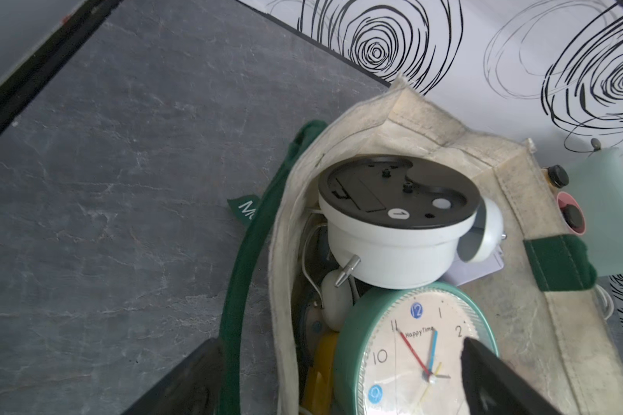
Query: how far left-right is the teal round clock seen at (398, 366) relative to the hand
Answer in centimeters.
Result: From here, 3.7 cm right.
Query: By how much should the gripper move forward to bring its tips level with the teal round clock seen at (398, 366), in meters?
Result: About 0.048 m, forward only.
